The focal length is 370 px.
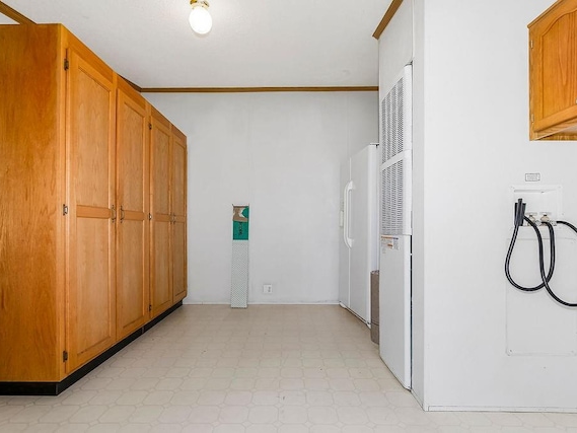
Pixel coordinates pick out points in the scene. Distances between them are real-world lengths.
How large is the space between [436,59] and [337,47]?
1.72 m

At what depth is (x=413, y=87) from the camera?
2.36m

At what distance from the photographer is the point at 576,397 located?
2094mm

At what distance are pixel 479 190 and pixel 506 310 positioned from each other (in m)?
0.70

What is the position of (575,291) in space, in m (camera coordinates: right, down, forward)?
(1.60, 0.42, 2.08)

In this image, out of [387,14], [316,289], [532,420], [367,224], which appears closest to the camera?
[532,420]

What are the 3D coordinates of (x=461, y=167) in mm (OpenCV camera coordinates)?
(1004, -282, 2147)

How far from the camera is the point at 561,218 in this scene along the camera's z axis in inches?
82.4

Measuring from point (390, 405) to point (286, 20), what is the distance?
3.02 m

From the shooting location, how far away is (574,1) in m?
1.53

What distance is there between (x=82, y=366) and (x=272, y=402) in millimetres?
1334

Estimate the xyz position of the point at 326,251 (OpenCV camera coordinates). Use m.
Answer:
(0.49, 0.47, 4.86)

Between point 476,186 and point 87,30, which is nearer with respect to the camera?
point 476,186

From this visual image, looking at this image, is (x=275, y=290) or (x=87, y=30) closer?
(x=87, y=30)

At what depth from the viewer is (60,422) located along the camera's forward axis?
1.98m

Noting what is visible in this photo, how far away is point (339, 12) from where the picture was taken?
3.02 metres

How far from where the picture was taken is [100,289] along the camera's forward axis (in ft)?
8.61

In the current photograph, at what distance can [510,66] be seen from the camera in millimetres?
2119

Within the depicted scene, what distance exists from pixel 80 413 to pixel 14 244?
1065 millimetres

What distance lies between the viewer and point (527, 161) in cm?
212

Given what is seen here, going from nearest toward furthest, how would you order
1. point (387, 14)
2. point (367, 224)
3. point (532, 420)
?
point (532, 420), point (387, 14), point (367, 224)

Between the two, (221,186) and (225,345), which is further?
(221,186)

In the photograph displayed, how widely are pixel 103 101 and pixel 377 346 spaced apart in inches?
117
